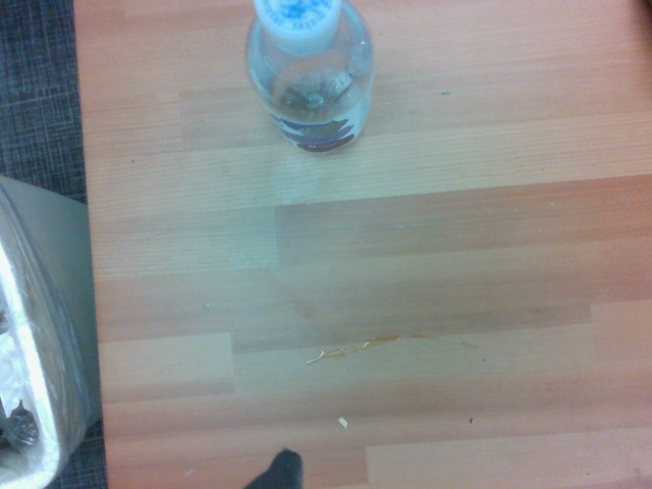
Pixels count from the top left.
Query: Which one is deeper in the image, the point at (498, 419) or the point at (68, 127)?
Result: the point at (68, 127)
Query: Depth reading at the point at (447, 443)?
Result: around 42.8 centimetres
Query: Depth of the point at (176, 291) from the viewer?
Result: around 43.2 centimetres
Query: distance camera the point at (134, 403)
Result: around 43.2 centimetres
